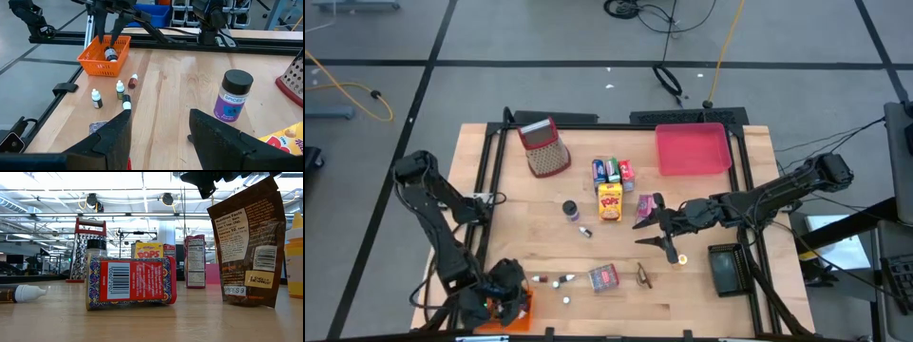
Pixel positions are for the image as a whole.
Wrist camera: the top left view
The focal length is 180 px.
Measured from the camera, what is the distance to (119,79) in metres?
0.491

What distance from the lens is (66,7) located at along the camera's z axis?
3.605m

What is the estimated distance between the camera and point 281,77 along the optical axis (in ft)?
1.499

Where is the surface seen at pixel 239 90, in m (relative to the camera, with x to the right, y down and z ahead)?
(0.141, 0.008, 0.301)

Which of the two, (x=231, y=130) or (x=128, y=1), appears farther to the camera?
(x=128, y=1)

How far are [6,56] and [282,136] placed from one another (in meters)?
2.967

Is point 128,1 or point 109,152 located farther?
point 128,1

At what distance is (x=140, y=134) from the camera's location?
1.166 ft

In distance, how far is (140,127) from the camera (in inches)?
14.51

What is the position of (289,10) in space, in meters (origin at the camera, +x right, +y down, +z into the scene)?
(2.201, -1.199, 3.023)

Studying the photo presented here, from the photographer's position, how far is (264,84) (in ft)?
1.535

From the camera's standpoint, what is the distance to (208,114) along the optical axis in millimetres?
394

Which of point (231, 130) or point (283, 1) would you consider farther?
point (283, 1)

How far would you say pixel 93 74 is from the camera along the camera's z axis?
507 millimetres

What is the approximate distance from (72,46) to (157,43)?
225.8 centimetres

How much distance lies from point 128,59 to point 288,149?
44.6 cm

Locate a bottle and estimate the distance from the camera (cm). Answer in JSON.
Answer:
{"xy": [111, 54], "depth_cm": 52.4}

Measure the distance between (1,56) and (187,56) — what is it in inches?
107.78
